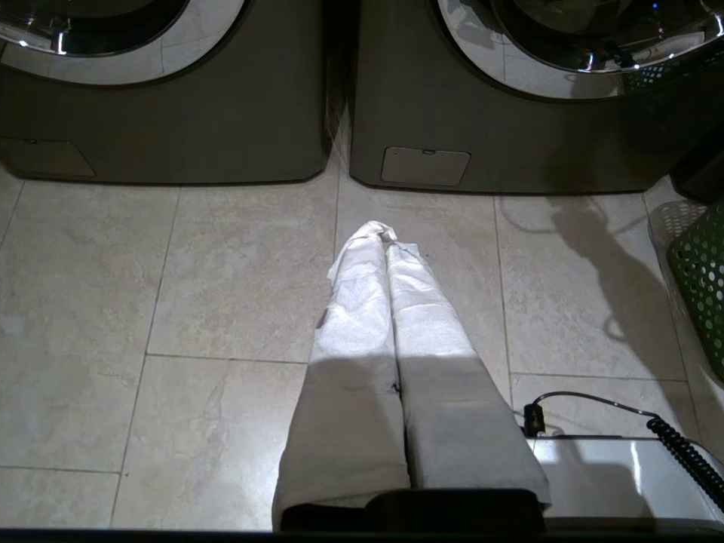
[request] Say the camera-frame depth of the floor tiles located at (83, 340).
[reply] 0.907 m, roughly.
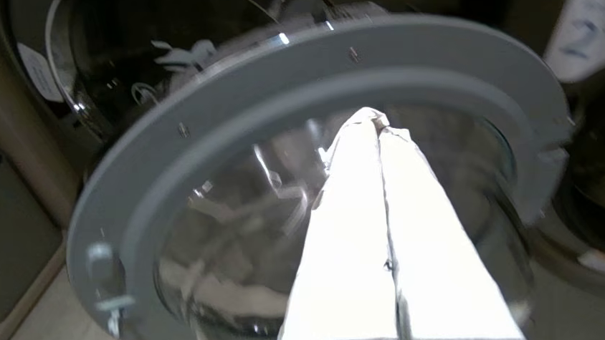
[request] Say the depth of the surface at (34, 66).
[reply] 0.658 m, roughly.
